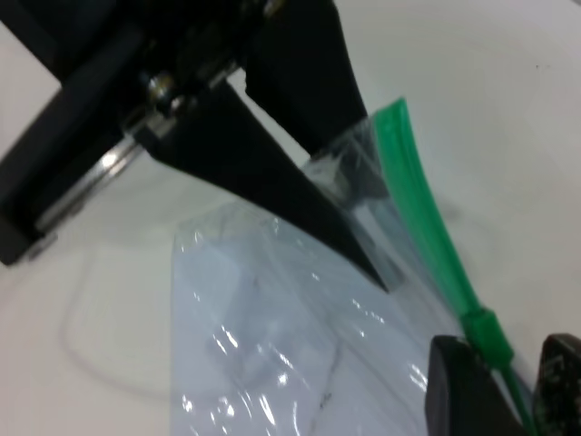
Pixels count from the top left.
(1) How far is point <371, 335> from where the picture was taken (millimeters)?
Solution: About 257 mm.
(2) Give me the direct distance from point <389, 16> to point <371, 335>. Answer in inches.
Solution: About 8.1 in.
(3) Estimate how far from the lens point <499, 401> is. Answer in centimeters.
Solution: About 9.7 cm.
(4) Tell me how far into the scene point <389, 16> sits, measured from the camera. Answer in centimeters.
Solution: About 35.1 cm.
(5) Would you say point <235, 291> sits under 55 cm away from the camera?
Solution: Yes.
